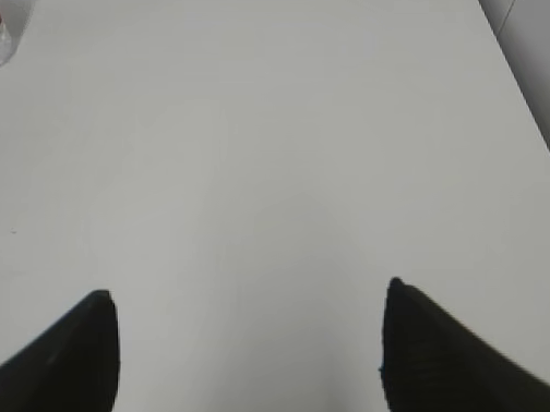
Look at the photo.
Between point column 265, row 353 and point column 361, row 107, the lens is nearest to point column 265, row 353.
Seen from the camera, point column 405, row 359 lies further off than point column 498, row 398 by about 1.2 in.
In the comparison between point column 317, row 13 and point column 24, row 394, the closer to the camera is point column 24, row 394.
